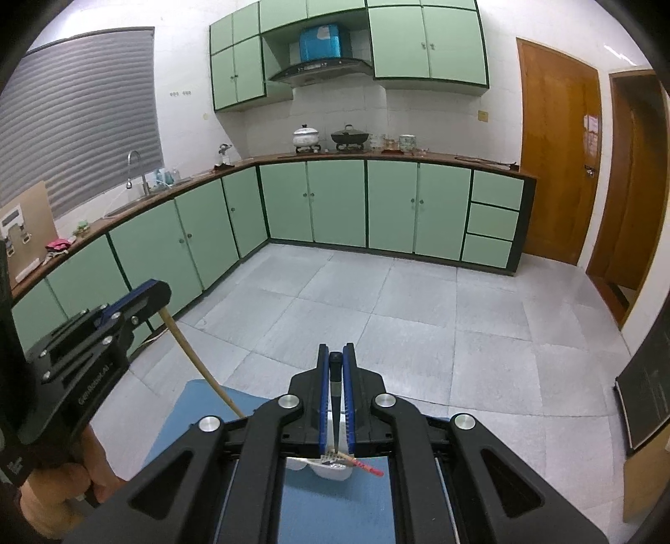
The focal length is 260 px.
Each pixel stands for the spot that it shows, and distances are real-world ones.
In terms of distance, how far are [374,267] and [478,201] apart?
904 mm

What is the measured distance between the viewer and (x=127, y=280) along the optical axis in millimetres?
1098

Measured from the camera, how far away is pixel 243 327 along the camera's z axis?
1420mm

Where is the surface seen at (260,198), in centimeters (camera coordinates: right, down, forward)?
(-66.3, -76.7, 212.5)

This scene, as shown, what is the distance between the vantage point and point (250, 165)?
6.212 feet

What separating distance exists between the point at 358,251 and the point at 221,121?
191.8 cm

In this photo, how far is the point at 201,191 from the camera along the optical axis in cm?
149.5

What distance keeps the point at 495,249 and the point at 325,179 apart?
137.1cm

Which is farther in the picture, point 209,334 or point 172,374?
point 209,334

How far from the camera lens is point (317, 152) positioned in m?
1.885

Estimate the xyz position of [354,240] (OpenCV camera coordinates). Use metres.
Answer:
(0.157, -0.356, 2.051)

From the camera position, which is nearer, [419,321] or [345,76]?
[419,321]

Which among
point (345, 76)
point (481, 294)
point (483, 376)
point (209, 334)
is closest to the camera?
point (483, 376)

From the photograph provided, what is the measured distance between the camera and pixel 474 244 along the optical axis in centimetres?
166.0

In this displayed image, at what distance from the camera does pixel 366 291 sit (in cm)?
164.3

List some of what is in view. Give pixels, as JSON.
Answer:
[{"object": "black-handled utensil", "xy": [335, 398]}, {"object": "red-tipped stick", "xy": [362, 465]}]

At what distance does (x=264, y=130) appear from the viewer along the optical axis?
2.299m

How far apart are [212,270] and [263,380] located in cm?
101.1
